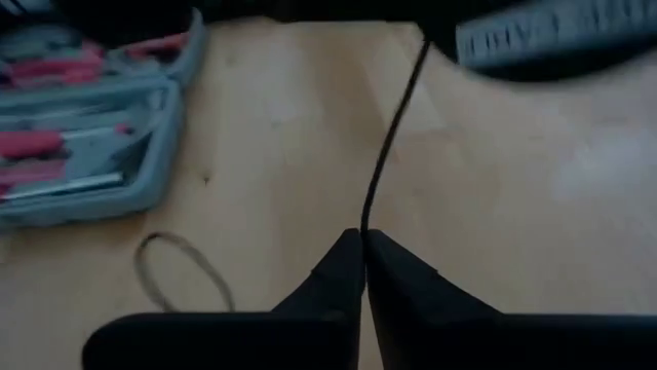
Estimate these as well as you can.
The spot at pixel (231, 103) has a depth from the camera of 28.5 cm.
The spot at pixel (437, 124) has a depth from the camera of 25.0 cm.
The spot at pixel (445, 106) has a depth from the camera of 26.3 cm.
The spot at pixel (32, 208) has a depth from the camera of 19.6 cm.
